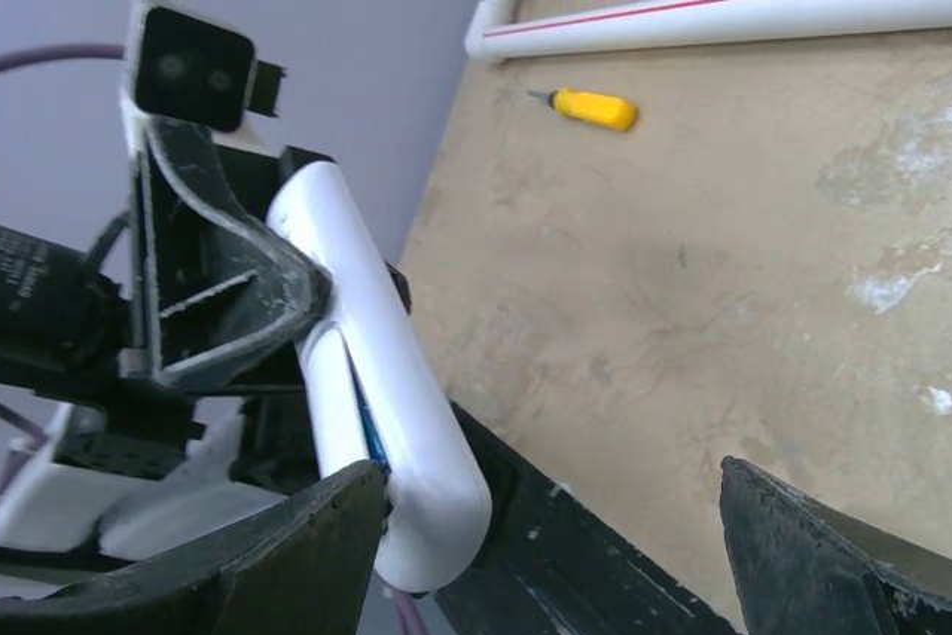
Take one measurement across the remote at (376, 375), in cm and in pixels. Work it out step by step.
Real size ≈ 3.6 cm
Endpoints: (309, 407), (424, 354)
Size in the image = √((424 - 309)² + (407 - 354)²) = 127 px
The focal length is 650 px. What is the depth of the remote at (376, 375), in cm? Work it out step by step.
Distance = focal length × real size / size in the image = 650 × 3.6 / 127 = 18.4 cm
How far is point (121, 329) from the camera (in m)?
0.29
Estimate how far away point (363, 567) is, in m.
0.14
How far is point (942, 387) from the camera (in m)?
0.21
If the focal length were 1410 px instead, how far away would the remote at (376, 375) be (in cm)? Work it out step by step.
Distance = focal length × real size / size in the image = 1410 × 3.6 / 127 = 40.0 cm
